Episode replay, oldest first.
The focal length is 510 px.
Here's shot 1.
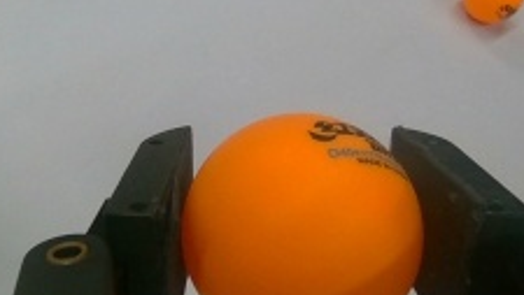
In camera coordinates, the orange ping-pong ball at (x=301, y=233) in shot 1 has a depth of 78mm.
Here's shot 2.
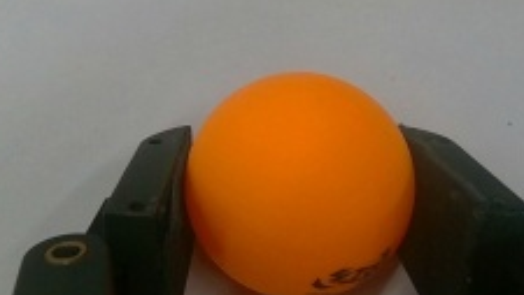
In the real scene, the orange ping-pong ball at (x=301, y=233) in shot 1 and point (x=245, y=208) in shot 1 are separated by 10mm, point to point.
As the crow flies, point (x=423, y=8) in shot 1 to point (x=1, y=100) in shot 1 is 291mm.
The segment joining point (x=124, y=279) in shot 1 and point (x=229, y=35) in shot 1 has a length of 272mm.
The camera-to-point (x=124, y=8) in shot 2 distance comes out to 141mm.
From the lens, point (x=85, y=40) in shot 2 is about 135mm away.
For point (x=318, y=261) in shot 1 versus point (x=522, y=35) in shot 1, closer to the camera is point (x=318, y=261) in shot 1.
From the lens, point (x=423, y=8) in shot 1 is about 375mm away.
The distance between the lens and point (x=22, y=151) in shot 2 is 117mm.
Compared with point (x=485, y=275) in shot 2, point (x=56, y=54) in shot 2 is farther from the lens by 61mm.
